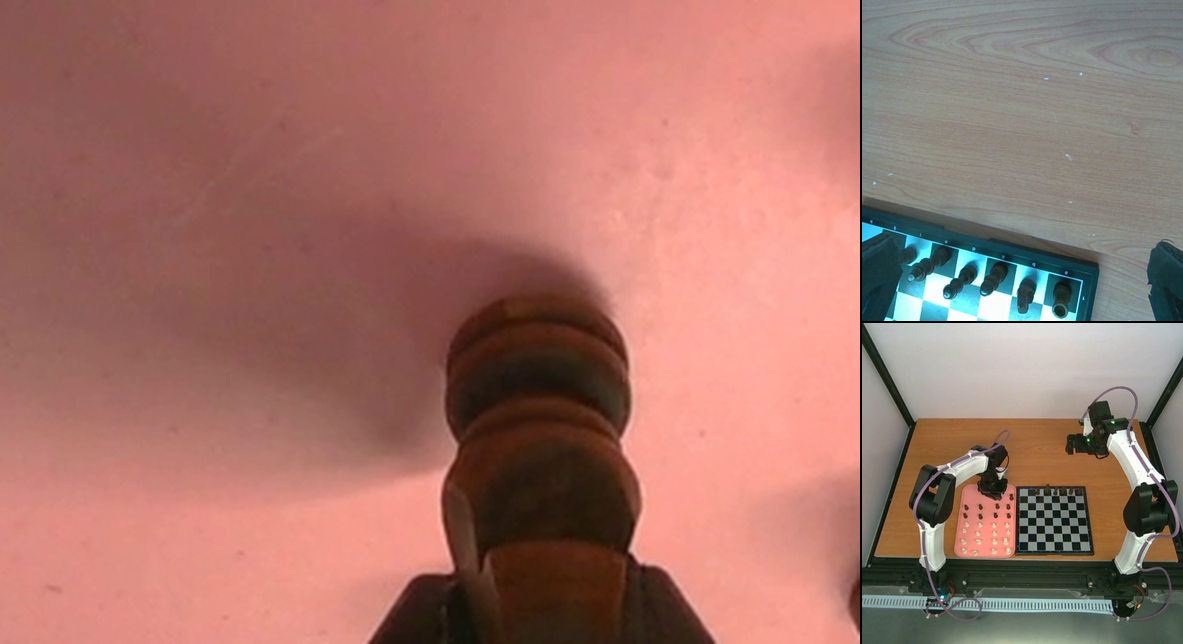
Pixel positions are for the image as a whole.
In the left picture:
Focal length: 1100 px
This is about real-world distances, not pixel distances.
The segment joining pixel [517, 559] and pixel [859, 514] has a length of 5 centimetres.
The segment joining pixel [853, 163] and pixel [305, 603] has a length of 7 centimetres.
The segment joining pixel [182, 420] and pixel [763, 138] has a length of 6 centimetres.
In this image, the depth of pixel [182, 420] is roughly 10 centimetres.
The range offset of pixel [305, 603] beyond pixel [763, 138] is 3 centimetres.
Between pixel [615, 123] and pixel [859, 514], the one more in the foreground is pixel [615, 123].
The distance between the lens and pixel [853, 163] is 9 centimetres.
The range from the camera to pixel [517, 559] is 8 centimetres.
